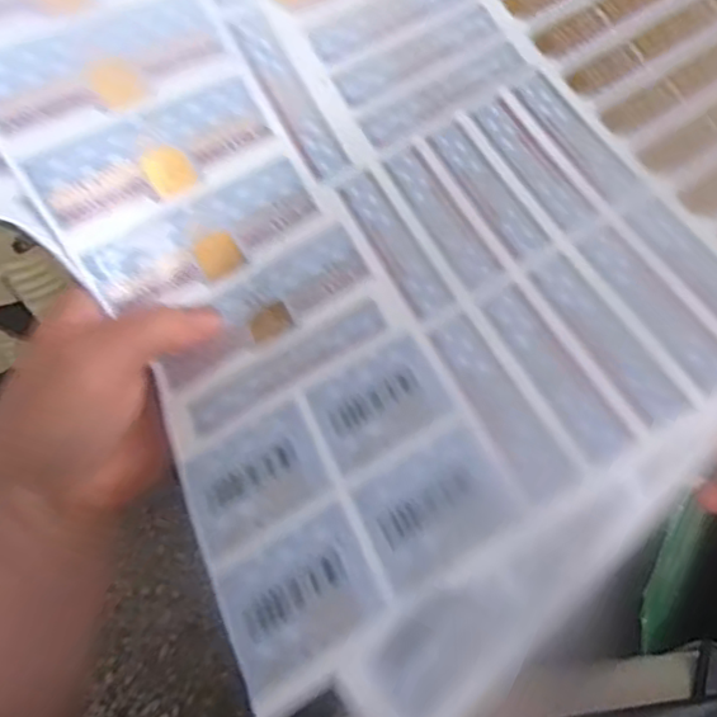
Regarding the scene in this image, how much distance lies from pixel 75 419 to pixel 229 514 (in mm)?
73

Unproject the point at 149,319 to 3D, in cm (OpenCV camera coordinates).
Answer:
(-8.1, -2.0, 32.5)

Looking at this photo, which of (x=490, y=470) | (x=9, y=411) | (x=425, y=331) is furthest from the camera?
(x=9, y=411)

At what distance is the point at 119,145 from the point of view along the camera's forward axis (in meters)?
0.335

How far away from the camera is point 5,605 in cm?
35.3

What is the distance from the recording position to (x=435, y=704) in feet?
0.785

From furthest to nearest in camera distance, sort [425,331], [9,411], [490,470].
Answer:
1. [9,411]
2. [425,331]
3. [490,470]

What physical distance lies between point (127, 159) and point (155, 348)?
0.086 metres

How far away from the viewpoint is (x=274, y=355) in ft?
1.048

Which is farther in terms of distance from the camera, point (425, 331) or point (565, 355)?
point (425, 331)

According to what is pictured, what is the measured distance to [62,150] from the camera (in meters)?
0.329

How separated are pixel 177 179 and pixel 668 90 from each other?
0.229m

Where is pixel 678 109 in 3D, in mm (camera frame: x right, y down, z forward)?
(148, -115, 299)

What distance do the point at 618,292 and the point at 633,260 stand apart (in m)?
0.016

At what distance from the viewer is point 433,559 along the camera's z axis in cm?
25.2

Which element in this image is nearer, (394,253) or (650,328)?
(650,328)

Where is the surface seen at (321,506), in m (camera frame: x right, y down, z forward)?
(-0.009, 0.050, 0.276)

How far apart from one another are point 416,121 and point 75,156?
14.8cm

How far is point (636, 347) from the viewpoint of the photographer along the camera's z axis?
259 millimetres

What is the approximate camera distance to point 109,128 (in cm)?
33.3

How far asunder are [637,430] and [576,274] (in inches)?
2.88

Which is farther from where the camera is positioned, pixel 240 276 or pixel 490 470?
pixel 240 276

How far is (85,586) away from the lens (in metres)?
0.362
